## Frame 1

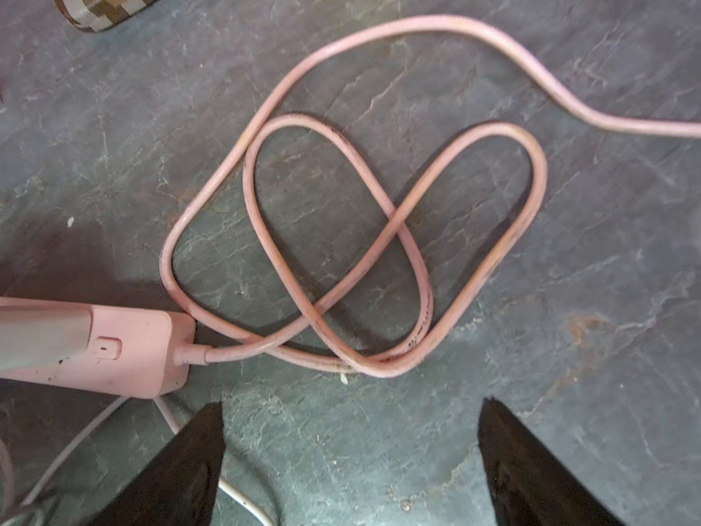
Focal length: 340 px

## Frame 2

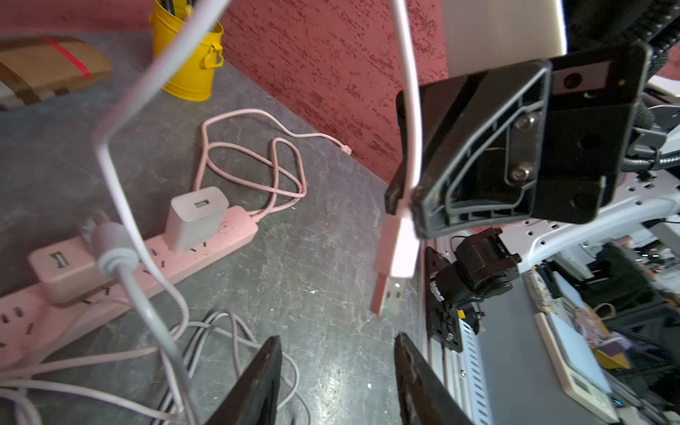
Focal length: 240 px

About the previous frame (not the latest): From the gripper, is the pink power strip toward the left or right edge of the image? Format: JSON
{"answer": "left"}
